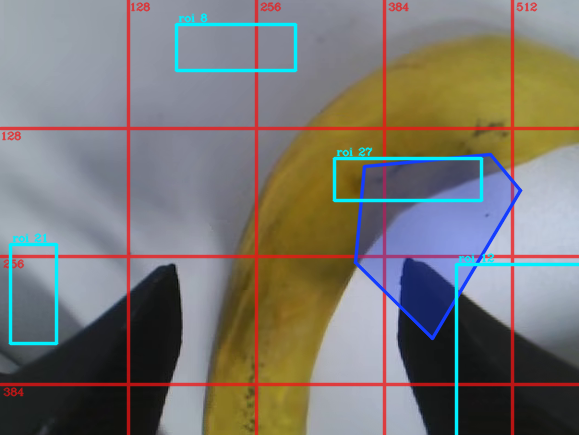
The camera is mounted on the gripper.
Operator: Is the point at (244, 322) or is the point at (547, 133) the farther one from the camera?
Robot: The point at (244, 322)
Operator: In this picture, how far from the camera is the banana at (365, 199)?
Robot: 110 mm
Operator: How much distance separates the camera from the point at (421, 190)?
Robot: 109 mm
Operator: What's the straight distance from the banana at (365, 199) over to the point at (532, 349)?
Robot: 47 mm
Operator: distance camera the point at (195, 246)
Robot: 166 mm
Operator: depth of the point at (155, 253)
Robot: 171 mm
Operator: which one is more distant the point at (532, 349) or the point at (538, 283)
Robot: The point at (538, 283)
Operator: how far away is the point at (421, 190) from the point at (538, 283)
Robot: 65 mm
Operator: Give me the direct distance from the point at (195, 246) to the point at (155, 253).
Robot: 17 mm
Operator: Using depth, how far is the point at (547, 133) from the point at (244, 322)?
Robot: 91 mm
